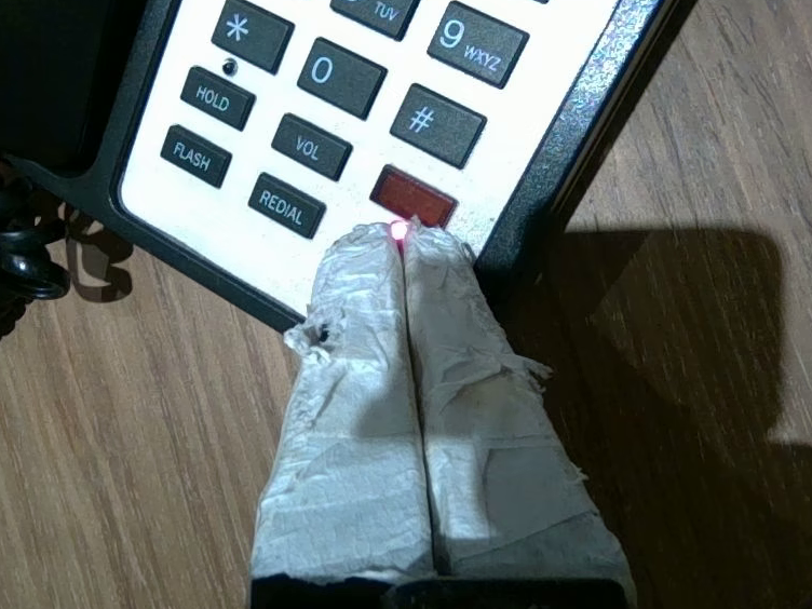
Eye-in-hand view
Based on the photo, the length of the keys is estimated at 0.6in.
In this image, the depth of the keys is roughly 5.0in.
